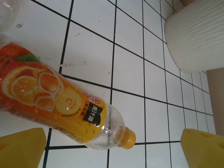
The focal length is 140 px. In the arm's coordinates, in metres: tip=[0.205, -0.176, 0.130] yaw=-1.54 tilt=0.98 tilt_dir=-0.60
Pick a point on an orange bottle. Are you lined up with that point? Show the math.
Orange bottle: pixel (66, 108)
Spot straight below the gripper: (68, 130)
Gap right in the image ≈ -0.008 m
Gap up in the image ≈ 0.023 m
Image right, in the arm's axes = (cos(yaw), sin(yaw)) = (cos(-1.54), sin(-1.54)) = (0.031, -1.000)
Image up, in the arm's axes = (-sin(yaw), cos(yaw)) = (1.000, 0.031)
Move = gap right × image right + gap up × image up = -0.008 × (0.031, -1.000) + 0.023 × (1.000, 0.031) = (0.023, 0.009) m
Target = tip + move = (0.205, -0.176) + (0.023, 0.009) = (0.228, -0.167) m
Distance to move = √(0.023² + 0.009²) = 0.025 m
Lined up (within 0.02 m)? 0.025 ≥ 0.02, so no
